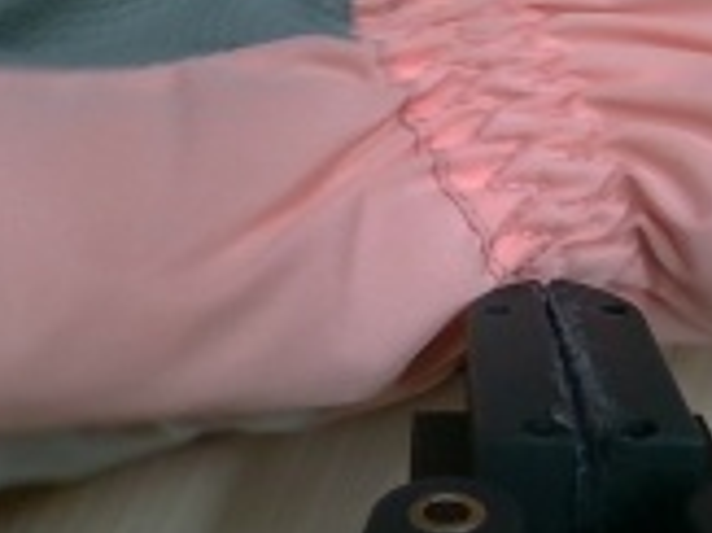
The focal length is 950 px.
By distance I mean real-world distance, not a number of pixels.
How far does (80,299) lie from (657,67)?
0.195ft

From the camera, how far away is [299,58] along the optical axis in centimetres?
9.4

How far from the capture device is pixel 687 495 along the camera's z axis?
70 millimetres

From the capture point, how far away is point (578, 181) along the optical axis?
94mm

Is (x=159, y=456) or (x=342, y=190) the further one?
(x=159, y=456)

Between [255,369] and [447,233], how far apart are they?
2.2 cm

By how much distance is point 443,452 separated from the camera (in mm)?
82

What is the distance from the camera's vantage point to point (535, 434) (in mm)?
74

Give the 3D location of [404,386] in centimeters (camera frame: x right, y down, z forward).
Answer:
(0.5, 1.2, 9.7)

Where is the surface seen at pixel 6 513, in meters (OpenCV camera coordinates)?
(-0.044, 0.031, 0.124)

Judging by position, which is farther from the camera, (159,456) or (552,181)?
(159,456)

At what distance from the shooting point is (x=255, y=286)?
86mm

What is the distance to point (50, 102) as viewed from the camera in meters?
0.087

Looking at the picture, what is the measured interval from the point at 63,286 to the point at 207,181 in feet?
0.050

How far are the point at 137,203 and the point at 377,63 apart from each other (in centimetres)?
2.8

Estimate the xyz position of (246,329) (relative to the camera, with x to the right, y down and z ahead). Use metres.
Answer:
(-0.009, 0.006, 0.086)

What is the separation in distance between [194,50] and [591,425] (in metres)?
0.057

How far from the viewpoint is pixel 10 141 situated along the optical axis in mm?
85

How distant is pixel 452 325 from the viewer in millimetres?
94

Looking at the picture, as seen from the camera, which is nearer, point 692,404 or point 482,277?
point 482,277
